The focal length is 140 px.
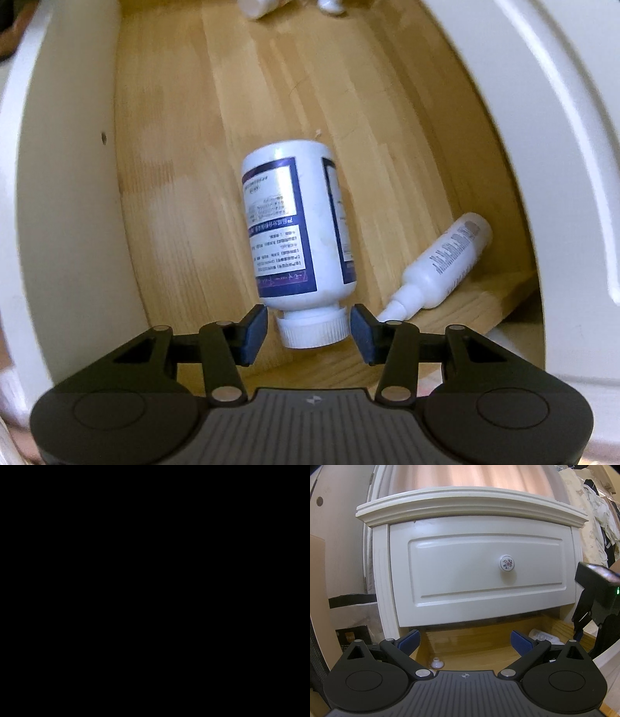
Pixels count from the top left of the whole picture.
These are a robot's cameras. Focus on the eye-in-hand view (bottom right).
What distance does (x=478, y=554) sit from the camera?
238mm

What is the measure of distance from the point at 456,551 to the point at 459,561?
0.70 inches

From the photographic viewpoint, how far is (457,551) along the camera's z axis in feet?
0.77

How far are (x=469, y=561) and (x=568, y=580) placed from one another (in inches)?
9.19

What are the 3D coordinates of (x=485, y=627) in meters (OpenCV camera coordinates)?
(0.053, 0.081, 0.372)

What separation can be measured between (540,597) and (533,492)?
0.88 metres

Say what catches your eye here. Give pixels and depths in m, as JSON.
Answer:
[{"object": "bottle", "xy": [542, 635], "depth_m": 0.346}, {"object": "floral knob", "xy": [506, 562], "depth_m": 0.224}]

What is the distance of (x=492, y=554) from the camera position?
240 mm

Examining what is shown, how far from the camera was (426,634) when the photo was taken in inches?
14.22

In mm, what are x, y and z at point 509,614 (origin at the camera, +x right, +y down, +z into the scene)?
(82, 32, 259)

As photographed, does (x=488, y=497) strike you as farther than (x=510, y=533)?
No

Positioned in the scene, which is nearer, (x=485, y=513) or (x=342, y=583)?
(x=485, y=513)

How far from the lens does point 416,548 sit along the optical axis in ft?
0.74

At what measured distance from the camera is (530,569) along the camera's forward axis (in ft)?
0.83

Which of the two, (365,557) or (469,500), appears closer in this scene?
(469,500)

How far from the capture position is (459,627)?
37.1 centimetres

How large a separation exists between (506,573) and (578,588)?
0.677 feet

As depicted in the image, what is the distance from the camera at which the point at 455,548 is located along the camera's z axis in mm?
232
